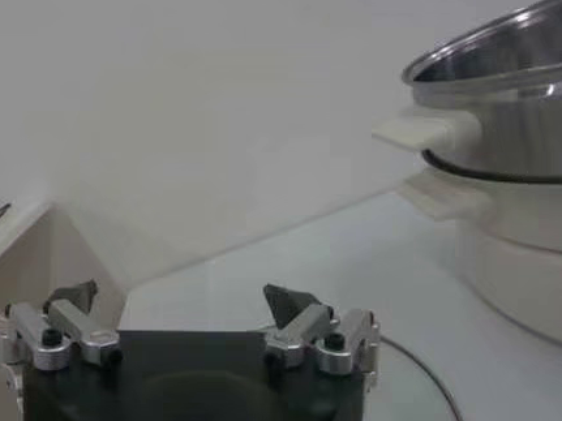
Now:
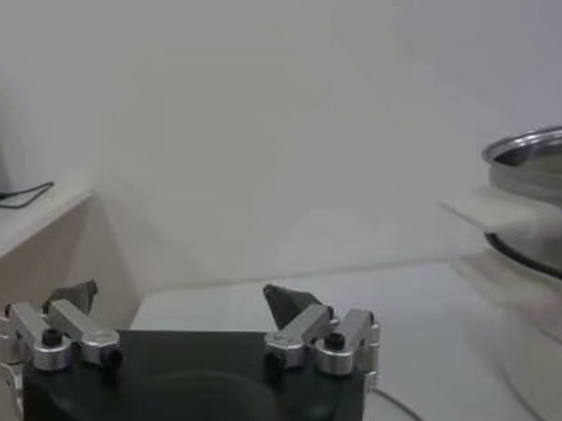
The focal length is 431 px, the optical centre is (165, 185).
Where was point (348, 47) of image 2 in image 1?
[264, 1]
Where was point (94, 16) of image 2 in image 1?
[8, 27]
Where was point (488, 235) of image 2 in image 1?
[424, 152]
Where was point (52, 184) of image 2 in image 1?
[9, 205]
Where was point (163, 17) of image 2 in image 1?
[77, 13]
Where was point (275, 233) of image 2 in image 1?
[240, 199]
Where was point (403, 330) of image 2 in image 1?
[375, 262]
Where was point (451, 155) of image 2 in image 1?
[387, 83]
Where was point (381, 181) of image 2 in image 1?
[327, 124]
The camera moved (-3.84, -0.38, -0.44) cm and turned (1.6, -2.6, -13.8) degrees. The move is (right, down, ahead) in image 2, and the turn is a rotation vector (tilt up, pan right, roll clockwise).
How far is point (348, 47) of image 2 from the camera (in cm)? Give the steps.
Match in image 1: (264, 1)
Lens distortion: small
With the camera's turn undone = (264, 1) rotated by (-1.6, 2.6, 13.8) degrees = (323, 44)
Shift in x = 323 - 348 = -25 px
Pixels from centre = 323 - 165 = 158 px
Depth = (focal length * move right - pixels from centre * move ahead) / shift = (431 * (-3.84) - 158 * (-0.44)) / (-25) = (-1655.04 - (-69.52)) / (-25) = -1585.52 / (-25) = 63.4 cm
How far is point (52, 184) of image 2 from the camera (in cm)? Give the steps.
Match in image 1: (9, 205)
Lens distortion: small
With the camera's turn undone = (9, 205) rotated by (-1.6, 2.6, 13.8) degrees = (29, 182)
Shift in x = 29 - 52 = -23 px
Pixels from centre = 29 - 165 = -136 px
Depth = (focal length * move right - pixels from centre * move ahead) / shift = (431 * (-3.84) - (-136) * (-0.44)) / (-23) = (-1655.04 - 59.84) / (-23) = -1714.88 / (-23) = 74.6 cm
